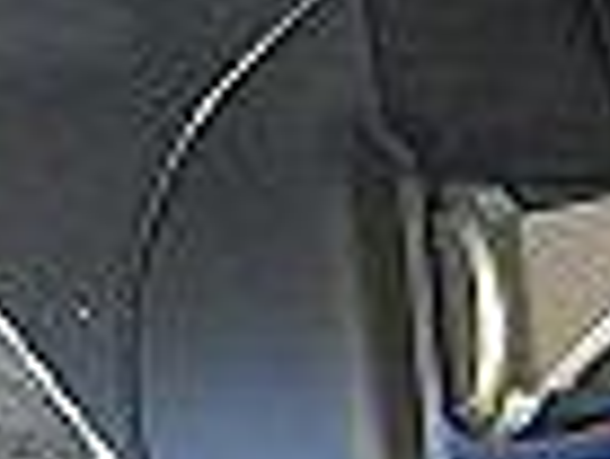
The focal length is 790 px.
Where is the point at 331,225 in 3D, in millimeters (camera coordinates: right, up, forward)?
(15, 2, 426)

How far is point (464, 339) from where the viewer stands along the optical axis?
1.195 ft

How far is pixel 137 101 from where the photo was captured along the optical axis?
424mm

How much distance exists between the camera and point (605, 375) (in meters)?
0.300

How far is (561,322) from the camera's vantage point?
0.303 m

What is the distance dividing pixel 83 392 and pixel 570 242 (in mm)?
234

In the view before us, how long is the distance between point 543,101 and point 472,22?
7.0cm

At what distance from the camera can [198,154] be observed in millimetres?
423

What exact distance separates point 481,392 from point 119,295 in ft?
0.595

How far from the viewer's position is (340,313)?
41.4 centimetres

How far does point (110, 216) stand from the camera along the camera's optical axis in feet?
1.331

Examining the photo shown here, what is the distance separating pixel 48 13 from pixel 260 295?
7.18 inches

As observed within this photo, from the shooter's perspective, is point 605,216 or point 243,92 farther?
point 243,92

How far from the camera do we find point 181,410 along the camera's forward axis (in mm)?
388

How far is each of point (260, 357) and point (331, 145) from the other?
12.3cm

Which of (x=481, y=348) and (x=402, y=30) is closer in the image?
(x=481, y=348)

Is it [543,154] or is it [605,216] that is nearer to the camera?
[605,216]

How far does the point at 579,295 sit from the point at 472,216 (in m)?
0.077

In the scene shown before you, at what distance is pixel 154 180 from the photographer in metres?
0.415

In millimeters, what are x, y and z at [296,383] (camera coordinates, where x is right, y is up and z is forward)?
(-4, -79, 400)

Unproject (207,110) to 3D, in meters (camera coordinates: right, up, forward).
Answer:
(-0.049, 0.061, 0.417)
